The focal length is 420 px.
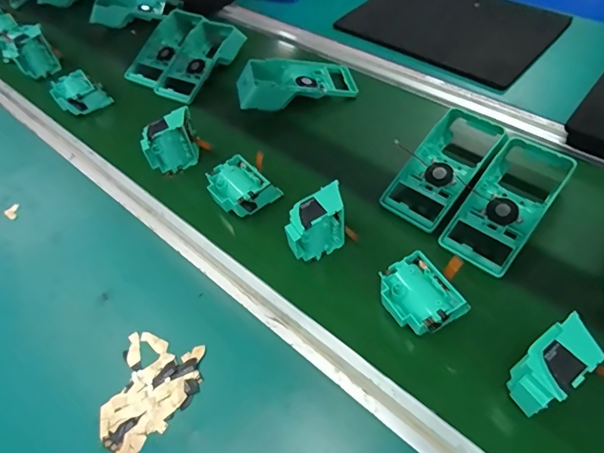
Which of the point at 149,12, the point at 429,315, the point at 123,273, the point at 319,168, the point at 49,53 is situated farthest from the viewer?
the point at 149,12

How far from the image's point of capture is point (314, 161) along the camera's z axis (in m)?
0.640

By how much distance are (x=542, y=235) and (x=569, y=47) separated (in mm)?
410

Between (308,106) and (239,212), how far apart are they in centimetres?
25.1

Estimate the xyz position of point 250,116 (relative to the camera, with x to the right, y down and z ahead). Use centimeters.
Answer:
(-8.3, -17.6, 67.7)

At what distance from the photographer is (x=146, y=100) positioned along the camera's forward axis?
2.500 feet

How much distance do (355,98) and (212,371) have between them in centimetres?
47.0

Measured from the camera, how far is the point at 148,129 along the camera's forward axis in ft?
1.880

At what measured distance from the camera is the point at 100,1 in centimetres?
88.4

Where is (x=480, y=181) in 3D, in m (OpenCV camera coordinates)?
(0.214, -0.054, 0.506)

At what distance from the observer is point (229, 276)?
19.73 inches

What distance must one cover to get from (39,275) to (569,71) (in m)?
0.844

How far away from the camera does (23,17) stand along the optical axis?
96.4 centimetres

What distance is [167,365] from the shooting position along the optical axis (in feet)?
1.445

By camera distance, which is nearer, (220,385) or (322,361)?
(322,361)

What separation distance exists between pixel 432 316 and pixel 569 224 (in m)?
0.239

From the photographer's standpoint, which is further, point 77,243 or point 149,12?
point 149,12

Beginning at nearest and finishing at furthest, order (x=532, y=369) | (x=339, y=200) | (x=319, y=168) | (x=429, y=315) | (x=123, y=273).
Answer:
(x=532, y=369) → (x=429, y=315) → (x=339, y=200) → (x=123, y=273) → (x=319, y=168)

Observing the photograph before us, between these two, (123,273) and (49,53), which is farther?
(49,53)

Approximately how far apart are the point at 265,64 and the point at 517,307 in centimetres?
51.6

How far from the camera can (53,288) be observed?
53.0 centimetres

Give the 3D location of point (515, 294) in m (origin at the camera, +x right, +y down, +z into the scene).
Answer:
(0.228, 0.073, 0.451)

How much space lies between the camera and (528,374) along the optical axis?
34.9 centimetres
